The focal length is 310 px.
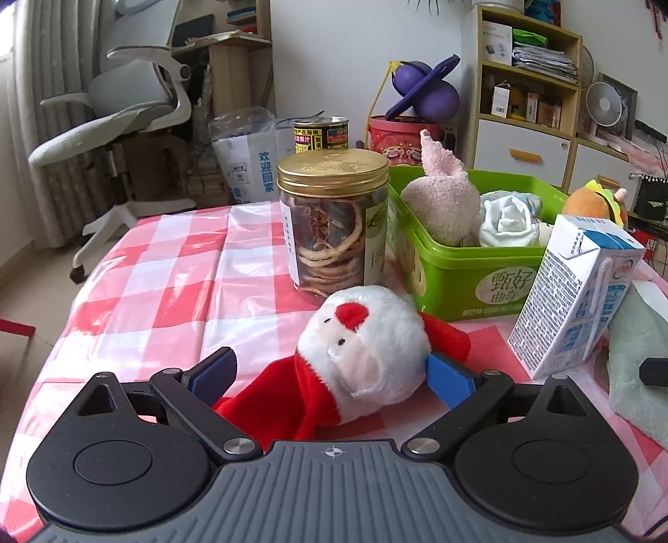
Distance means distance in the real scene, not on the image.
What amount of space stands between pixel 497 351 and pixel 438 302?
5.8 cm

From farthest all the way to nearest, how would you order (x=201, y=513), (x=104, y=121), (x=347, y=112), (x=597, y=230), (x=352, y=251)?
(x=347, y=112) → (x=104, y=121) → (x=352, y=251) → (x=597, y=230) → (x=201, y=513)

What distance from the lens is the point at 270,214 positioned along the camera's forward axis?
39.7cm

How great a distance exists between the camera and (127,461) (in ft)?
0.150

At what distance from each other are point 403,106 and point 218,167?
0.740 meters

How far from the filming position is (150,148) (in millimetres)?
1343

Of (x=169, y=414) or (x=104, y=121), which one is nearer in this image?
(x=169, y=414)

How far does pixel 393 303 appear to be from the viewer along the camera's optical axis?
16.4cm

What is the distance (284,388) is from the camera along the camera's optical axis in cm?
15.8

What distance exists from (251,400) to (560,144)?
1181mm

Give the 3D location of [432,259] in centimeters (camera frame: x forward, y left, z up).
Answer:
(19.4, -6.4, 1.4)

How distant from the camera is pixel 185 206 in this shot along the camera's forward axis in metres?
1.131

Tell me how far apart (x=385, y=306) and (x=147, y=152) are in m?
1.699

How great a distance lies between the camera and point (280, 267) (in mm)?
298

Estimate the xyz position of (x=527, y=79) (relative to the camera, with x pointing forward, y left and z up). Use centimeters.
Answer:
(78.7, -70.2, 73.3)

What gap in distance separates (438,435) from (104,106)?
1431 millimetres

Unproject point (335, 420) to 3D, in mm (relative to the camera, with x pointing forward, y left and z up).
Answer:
(145, -1, -70)

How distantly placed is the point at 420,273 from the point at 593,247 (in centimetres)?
12.7

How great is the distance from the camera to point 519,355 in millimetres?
193

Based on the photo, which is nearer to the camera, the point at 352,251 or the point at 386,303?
the point at 386,303

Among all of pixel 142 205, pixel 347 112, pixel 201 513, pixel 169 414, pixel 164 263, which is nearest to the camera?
pixel 201 513

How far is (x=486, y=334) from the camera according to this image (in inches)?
8.50

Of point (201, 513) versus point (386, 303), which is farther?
point (386, 303)
